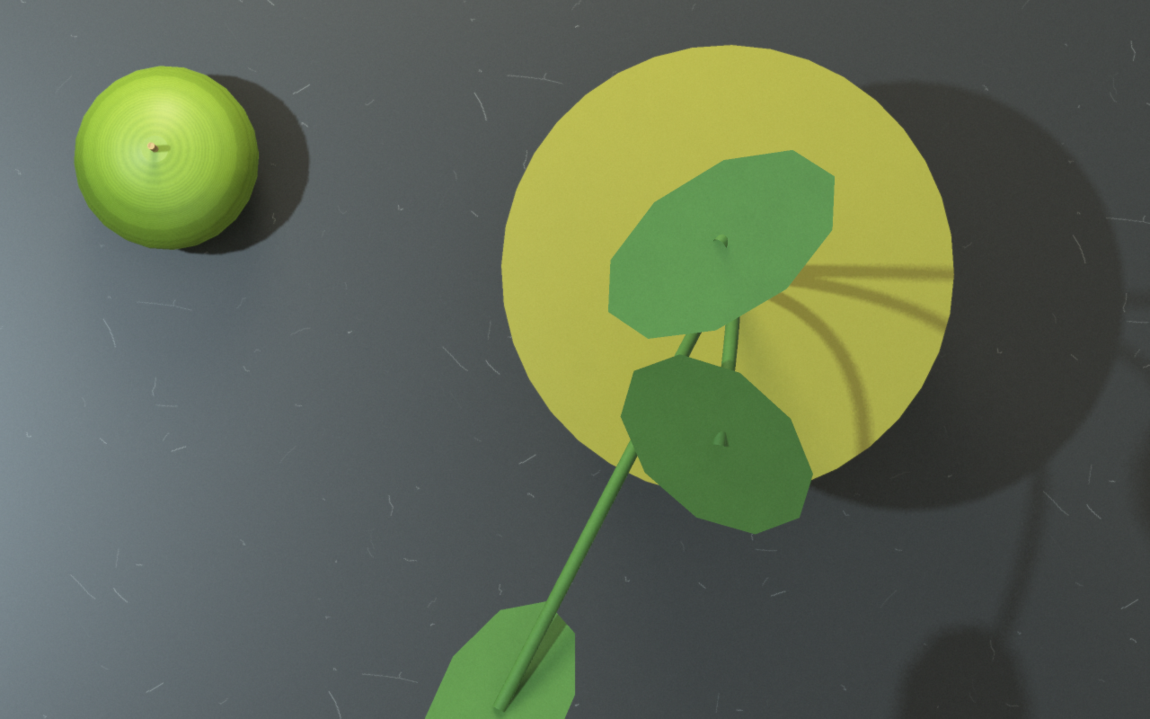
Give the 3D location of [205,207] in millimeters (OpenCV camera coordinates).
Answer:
(-131, -54, 1176)

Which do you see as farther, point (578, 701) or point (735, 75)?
point (578, 701)

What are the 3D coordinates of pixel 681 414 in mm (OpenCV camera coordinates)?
(29, 15, 898)

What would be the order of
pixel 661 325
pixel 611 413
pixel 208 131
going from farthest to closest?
pixel 208 131
pixel 611 413
pixel 661 325

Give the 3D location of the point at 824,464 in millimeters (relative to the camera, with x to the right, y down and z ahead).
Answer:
(82, 34, 1086)

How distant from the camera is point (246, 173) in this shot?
3.887ft

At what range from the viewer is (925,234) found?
1.09 metres

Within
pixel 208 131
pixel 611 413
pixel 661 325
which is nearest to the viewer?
pixel 661 325

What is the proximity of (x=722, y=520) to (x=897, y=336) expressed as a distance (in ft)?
0.63

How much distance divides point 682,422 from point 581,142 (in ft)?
0.70

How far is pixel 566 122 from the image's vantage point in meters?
1.09

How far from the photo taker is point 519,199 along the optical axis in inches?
42.96

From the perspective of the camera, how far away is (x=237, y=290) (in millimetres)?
1225

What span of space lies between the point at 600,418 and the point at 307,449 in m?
0.17

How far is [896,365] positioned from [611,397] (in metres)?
0.09

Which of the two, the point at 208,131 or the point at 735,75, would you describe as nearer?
the point at 735,75

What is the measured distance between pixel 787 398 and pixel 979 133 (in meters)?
0.19

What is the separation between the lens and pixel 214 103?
46.38 inches

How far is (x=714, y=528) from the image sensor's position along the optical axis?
1.22 m

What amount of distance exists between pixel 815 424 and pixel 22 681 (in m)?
0.33

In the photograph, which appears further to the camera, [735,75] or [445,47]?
[445,47]

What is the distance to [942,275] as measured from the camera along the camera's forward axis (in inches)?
42.85

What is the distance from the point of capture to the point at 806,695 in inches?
47.87
